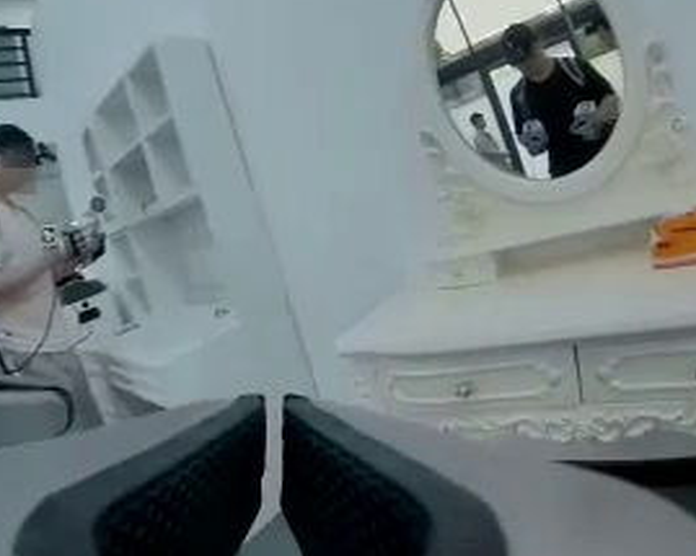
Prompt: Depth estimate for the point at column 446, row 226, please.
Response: 109.7cm

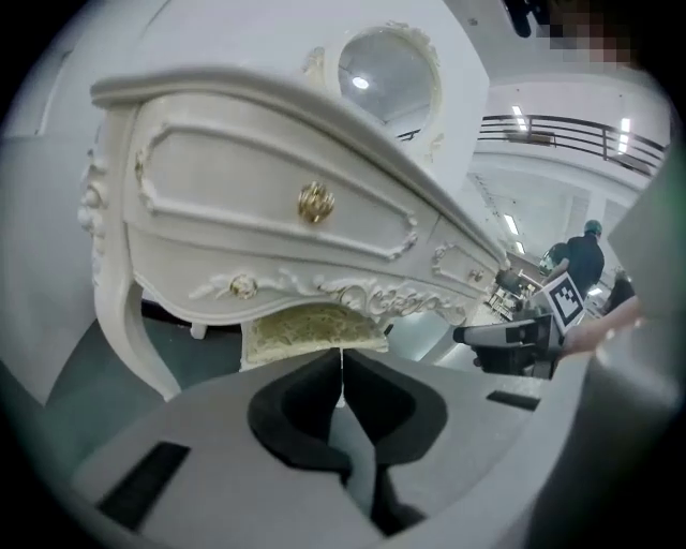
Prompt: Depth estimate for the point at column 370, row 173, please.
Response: 15.8cm

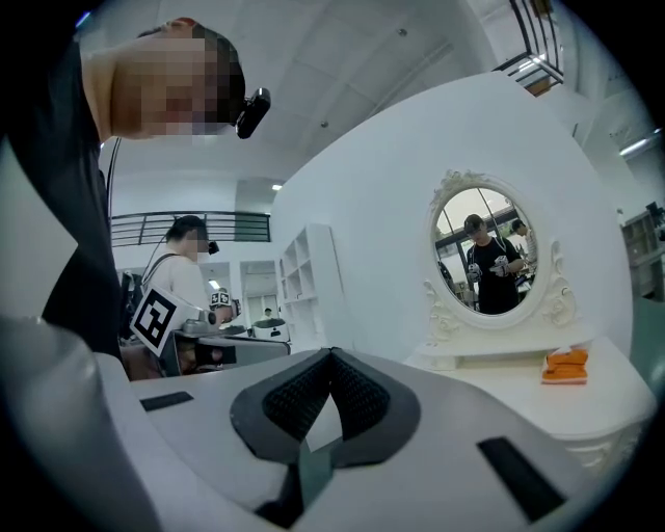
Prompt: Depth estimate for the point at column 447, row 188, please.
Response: 61.4cm

